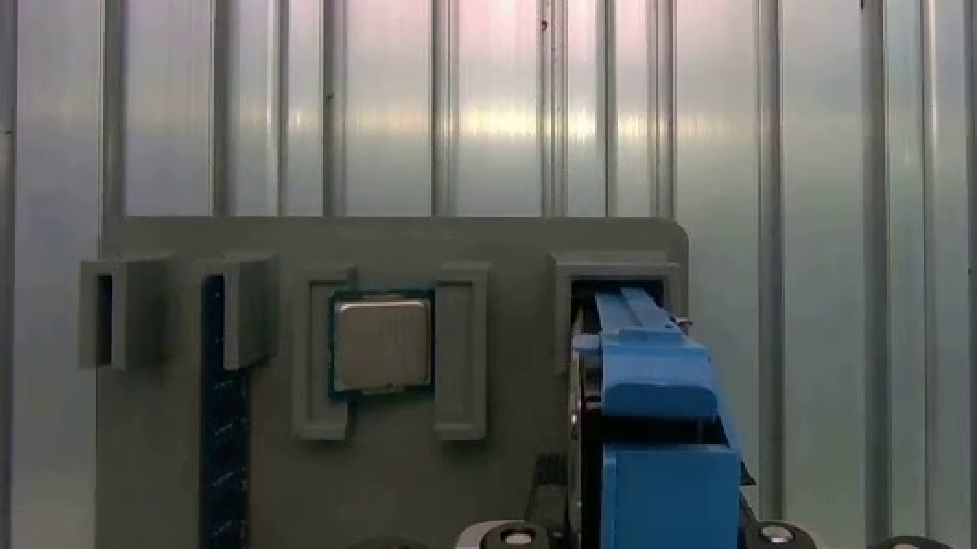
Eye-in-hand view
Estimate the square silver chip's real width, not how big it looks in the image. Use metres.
0.032
